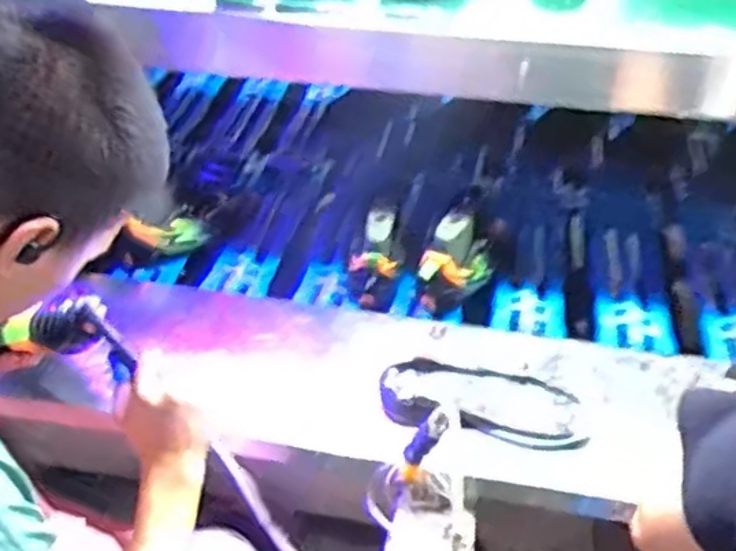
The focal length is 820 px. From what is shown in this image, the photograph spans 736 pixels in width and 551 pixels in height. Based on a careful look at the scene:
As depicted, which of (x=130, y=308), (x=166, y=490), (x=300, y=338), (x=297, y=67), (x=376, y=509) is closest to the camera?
(x=166, y=490)

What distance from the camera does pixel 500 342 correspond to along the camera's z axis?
3.523ft

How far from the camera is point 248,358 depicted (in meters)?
1.018

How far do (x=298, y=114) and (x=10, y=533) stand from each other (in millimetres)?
1247

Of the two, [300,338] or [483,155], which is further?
[483,155]

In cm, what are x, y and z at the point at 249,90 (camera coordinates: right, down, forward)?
(-25.2, -39.3, 173.1)

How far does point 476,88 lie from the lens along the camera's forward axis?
66.61 inches

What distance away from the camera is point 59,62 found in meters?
0.551

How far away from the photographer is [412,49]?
1594 millimetres

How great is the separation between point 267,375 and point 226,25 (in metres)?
0.584

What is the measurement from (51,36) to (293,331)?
57.7 cm

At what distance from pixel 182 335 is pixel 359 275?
0.281m

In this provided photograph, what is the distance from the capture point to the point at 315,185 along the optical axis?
4.941ft

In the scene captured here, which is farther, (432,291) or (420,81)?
(420,81)

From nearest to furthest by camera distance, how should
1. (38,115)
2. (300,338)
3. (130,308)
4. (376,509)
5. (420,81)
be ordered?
(38,115), (376,509), (300,338), (130,308), (420,81)

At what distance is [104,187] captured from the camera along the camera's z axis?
58.9 cm

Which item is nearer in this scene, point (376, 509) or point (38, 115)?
point (38, 115)

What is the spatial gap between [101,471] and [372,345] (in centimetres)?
59.8

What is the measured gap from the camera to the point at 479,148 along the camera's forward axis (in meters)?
1.560

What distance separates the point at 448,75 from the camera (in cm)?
166.6

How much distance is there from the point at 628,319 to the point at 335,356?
42.5 cm

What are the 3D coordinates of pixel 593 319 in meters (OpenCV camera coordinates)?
(0.319, 0.062, 1.190)

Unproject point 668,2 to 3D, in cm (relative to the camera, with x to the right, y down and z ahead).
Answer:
(52.7, -48.1, 145.3)
